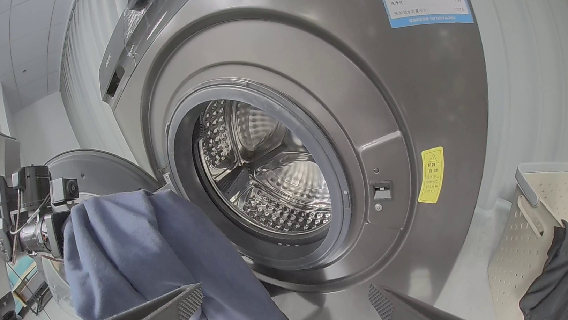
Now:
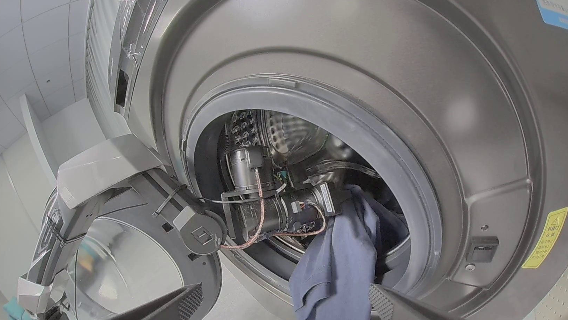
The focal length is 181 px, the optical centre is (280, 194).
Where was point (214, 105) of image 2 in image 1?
[193, 97]
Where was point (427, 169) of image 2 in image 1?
[326, 131]
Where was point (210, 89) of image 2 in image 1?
[192, 86]
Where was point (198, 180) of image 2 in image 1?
[175, 158]
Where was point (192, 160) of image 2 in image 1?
[172, 140]
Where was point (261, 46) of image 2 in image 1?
[227, 60]
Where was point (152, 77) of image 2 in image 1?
[147, 74]
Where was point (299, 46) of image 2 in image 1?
[249, 61]
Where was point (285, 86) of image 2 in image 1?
[241, 85]
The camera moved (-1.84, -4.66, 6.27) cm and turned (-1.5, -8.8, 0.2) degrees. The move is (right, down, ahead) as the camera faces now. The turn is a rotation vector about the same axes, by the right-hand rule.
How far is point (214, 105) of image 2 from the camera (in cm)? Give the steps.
In image 1: (193, 97)
Lens distortion: too large to triangulate
Estimated depth ≈ 13.9 cm
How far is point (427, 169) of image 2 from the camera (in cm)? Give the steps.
In image 1: (326, 131)
Lens distortion: too large to triangulate
Estimated depth ≈ 8.5 cm
